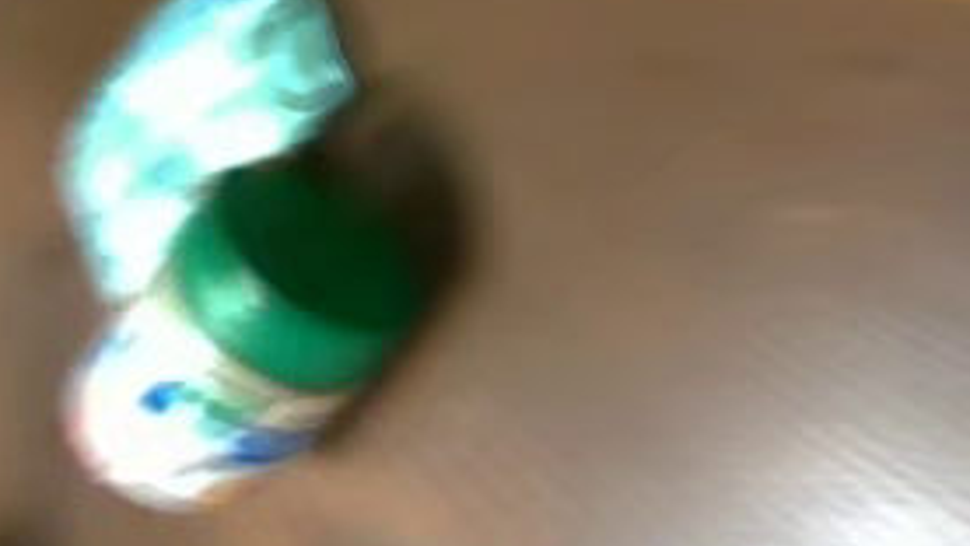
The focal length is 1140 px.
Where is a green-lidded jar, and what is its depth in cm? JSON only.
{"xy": [278, 306], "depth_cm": 29.3}
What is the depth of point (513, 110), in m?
0.31
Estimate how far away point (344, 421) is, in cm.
35.3
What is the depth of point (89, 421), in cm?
32.9
